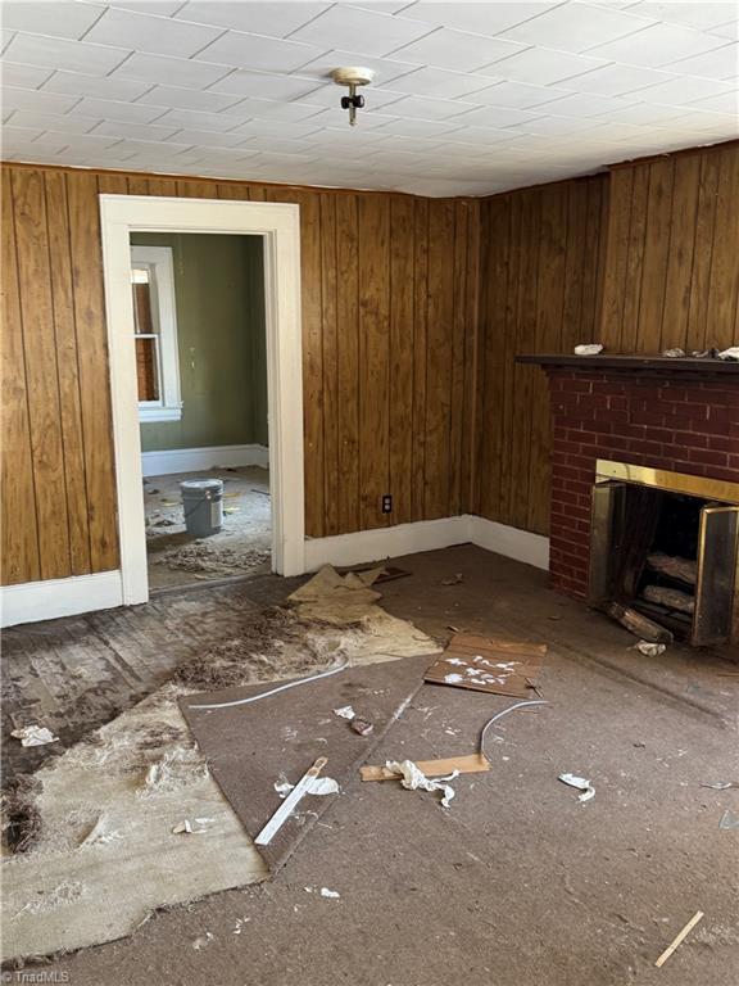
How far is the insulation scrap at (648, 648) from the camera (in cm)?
388.7
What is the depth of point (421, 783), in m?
2.844
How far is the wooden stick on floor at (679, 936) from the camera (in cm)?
213.3
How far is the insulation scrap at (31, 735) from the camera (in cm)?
318.2
